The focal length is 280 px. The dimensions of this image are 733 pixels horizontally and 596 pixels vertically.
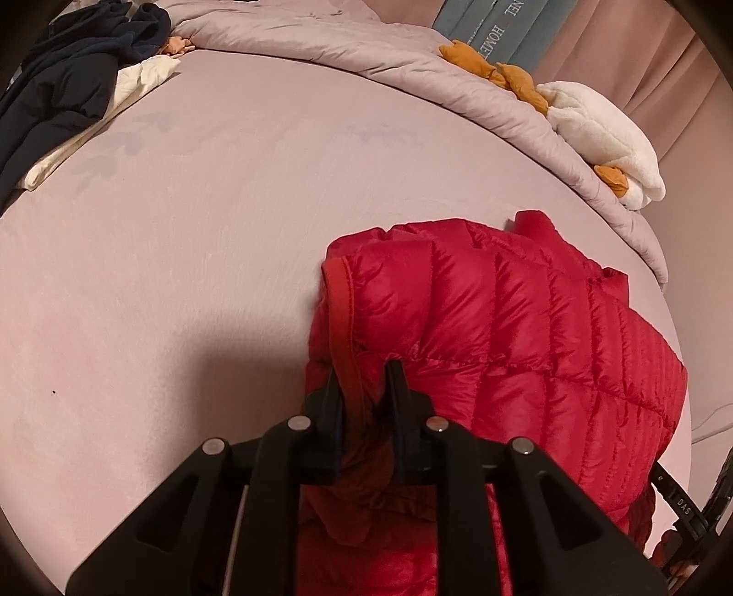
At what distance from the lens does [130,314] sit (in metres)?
0.113

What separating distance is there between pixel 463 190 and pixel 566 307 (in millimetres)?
167

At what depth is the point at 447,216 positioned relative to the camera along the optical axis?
0.237 metres

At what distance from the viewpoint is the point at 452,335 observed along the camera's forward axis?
0.429 ft

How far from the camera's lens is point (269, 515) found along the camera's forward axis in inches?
1.68

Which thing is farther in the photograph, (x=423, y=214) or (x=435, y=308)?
(x=423, y=214)

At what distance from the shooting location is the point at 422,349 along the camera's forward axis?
0.129 metres

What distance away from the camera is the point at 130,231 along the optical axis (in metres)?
0.134

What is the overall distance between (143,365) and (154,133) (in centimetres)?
23.5

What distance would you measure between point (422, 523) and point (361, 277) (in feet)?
0.346

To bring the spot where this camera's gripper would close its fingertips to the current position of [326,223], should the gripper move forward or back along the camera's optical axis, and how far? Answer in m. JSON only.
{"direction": "forward", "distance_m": 0.056}

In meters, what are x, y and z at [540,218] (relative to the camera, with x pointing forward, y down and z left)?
(0.222, -0.076, -0.164)

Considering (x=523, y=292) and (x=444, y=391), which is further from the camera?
(x=523, y=292)

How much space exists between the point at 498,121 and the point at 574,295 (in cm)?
41.2

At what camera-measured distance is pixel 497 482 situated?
6.3 cm

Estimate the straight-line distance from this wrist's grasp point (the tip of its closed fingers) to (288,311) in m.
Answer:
0.053

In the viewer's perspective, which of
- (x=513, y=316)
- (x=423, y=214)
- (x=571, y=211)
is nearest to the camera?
(x=513, y=316)

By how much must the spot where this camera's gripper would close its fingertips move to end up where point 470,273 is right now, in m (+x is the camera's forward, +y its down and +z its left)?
(0.011, -0.048, -0.055)

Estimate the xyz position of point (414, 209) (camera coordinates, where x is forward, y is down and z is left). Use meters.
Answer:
(0.226, -0.075, -0.040)

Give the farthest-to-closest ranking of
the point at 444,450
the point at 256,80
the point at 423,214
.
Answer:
the point at 256,80 > the point at 423,214 > the point at 444,450

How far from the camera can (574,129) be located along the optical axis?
18.29 inches

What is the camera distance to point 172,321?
0.122 m

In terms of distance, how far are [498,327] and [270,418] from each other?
0.411 feet

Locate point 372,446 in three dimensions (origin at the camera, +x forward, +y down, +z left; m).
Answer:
(0.095, 0.055, -0.002)

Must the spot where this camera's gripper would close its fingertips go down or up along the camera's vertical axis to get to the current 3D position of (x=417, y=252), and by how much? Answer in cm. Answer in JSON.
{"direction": "up", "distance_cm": 5.8}

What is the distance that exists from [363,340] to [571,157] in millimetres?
643

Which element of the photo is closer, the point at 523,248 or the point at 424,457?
the point at 424,457
